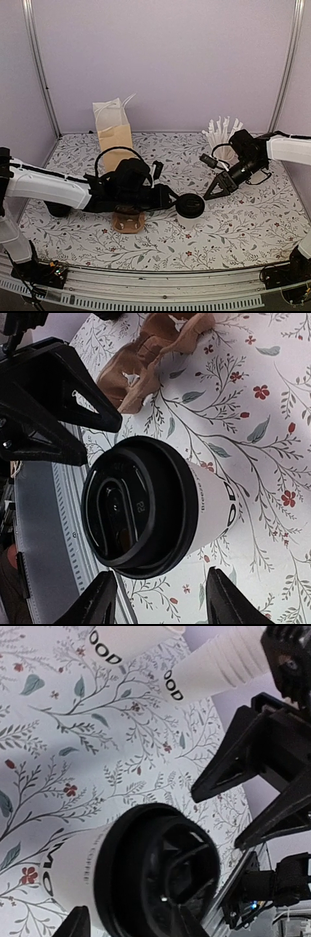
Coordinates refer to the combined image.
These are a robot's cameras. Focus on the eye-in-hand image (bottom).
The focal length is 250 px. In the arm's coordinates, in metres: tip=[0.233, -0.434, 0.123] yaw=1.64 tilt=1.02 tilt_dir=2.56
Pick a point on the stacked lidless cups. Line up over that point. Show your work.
Stacked lidless cups: at (219, 664)
Where the gripper would land: (111, 912)
Error right in the picture ~ 0.178 m
Error up in the picture ~ 0.276 m
Picture right, in the arm's axes = (cos(yaw), sin(yaw)) = (cos(1.64), sin(1.64)) = (-0.069, 0.998)
Picture up, in the arm's axes = (-sin(yaw), cos(yaw)) = (-0.998, -0.069)
Move = error right * picture right + error up * picture up = 0.178 * (-0.069, 0.998) + 0.276 * (-0.998, -0.069) = (-0.288, 0.159) m
New position = tip + move = (0.233, -0.434) + (-0.288, 0.159) = (-0.055, -0.275) m
Distance to move = sqrt((-0.288)**2 + 0.159**2) = 0.329 m
Lined up to begin with (within 0.02 m)? 0.329 >= 0.02, so no
